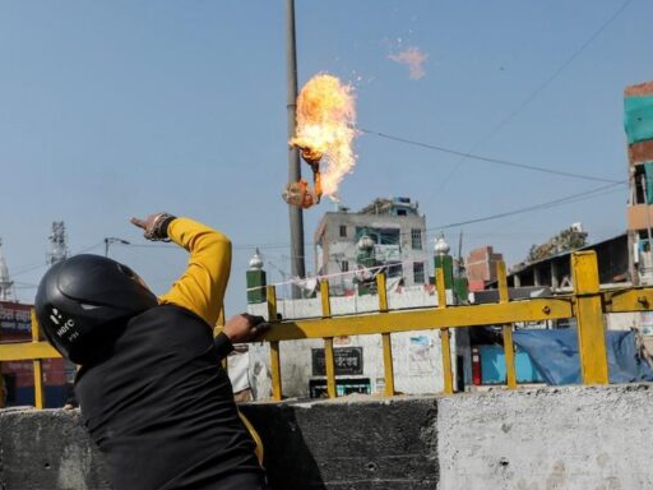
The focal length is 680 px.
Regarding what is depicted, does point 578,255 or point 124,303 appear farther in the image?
point 578,255

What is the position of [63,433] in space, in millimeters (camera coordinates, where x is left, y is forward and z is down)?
(1388, 3581, 992)

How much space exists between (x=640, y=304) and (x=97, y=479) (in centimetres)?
274

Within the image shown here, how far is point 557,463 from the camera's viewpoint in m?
2.77

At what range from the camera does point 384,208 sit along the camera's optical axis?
4294 cm

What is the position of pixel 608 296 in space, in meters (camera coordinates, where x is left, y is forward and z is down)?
(-1.20, 2.84, 0.22)

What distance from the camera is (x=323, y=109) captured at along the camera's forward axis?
38.8 feet

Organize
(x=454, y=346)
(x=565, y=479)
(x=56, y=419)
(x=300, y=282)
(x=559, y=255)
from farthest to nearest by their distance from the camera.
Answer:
(x=559, y=255)
(x=454, y=346)
(x=300, y=282)
(x=56, y=419)
(x=565, y=479)

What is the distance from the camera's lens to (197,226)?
9.17 feet

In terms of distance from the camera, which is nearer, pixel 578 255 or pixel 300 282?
pixel 578 255

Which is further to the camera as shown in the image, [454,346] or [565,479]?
[454,346]

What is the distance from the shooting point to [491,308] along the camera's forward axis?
9.50ft

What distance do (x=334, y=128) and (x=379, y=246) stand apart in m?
22.1

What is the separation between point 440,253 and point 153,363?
16.8 metres

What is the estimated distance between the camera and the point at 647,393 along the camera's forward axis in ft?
8.82

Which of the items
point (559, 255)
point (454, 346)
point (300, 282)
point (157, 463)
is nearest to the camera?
point (157, 463)

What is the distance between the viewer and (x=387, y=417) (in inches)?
120

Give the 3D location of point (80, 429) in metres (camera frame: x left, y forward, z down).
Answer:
(1.27, 3.52, 0.96)

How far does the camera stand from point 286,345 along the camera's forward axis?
16412 millimetres

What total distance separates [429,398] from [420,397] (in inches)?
1.8

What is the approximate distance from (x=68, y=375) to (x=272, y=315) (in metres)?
40.4

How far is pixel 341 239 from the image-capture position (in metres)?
35.8

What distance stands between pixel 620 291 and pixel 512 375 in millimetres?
589
